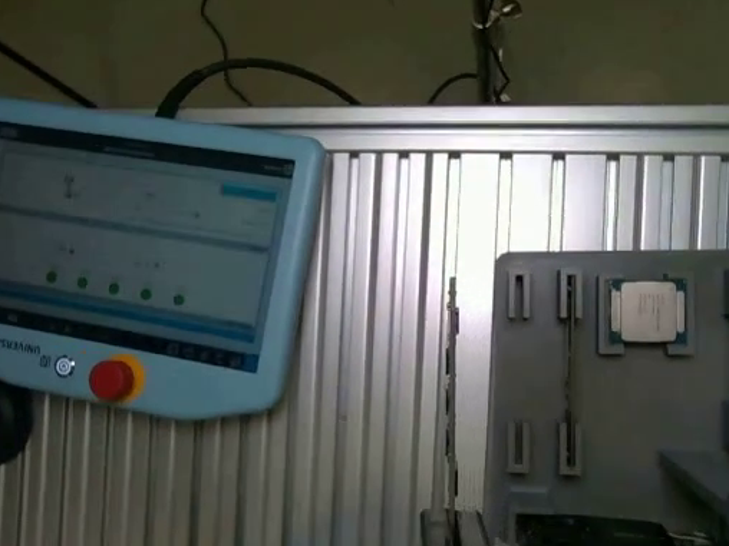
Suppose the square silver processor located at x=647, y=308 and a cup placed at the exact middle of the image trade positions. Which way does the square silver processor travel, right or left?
Left
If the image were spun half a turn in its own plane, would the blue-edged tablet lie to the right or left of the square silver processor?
Right
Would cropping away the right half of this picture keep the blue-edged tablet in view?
Yes
